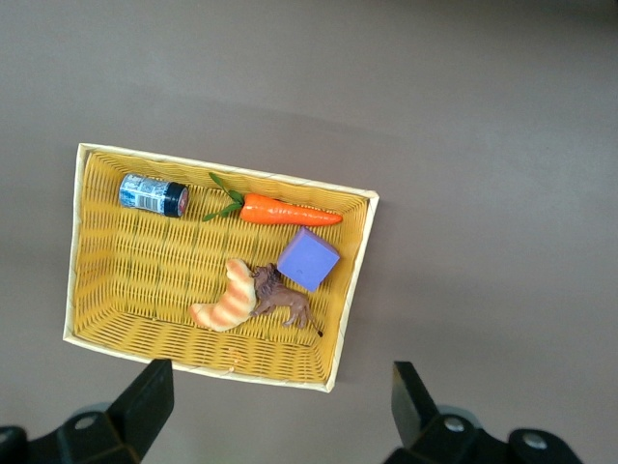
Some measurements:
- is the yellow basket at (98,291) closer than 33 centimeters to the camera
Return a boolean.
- False
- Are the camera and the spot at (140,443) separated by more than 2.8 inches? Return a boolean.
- True
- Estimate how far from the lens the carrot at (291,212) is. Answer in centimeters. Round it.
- Approx. 53 centimeters.
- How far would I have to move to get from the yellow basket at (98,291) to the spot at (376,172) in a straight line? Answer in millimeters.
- Approx. 447 millimeters.
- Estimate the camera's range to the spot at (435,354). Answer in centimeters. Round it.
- Approx. 59 centimeters.
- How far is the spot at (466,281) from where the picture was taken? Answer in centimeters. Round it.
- Approx. 58 centimeters.
